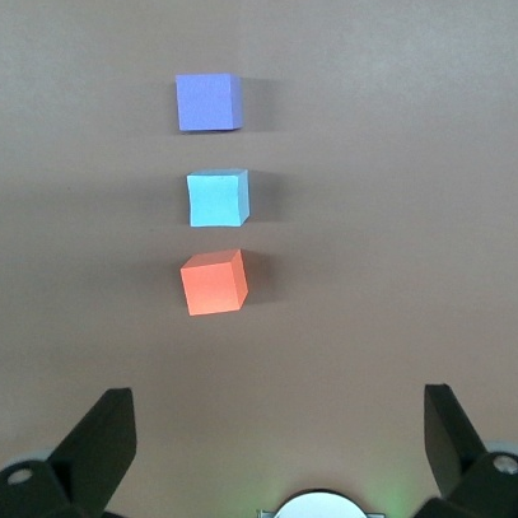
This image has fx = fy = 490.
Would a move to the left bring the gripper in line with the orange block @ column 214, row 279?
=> yep
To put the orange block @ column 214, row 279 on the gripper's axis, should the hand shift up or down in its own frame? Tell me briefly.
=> Move the gripper down.
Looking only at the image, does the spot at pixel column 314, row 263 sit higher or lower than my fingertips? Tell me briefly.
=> The spot at pixel column 314, row 263 is higher in the image.
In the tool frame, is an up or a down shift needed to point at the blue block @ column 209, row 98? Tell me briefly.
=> Shift up.
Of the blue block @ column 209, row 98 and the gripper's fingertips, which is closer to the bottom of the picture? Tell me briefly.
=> The gripper's fingertips are closer to the bottom edge than the blue block @ column 209, row 98.
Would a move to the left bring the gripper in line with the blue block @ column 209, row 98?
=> yep
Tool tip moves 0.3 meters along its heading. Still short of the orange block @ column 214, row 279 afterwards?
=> yep
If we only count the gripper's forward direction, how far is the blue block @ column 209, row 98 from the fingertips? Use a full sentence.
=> The forward distance from the fingertips along the gripper's axis to the blue block @ column 209, row 98 is 0.384 meters.
